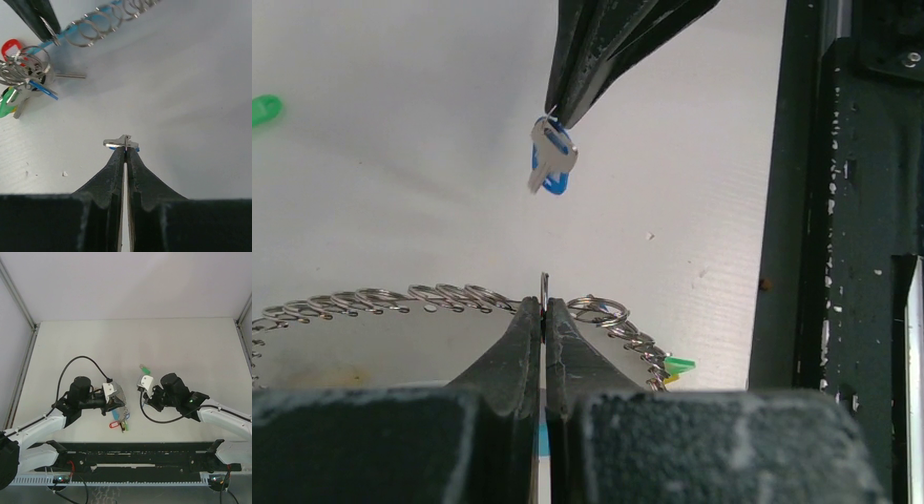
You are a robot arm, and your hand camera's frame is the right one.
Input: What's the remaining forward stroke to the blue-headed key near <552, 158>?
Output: 7.6 centimeters
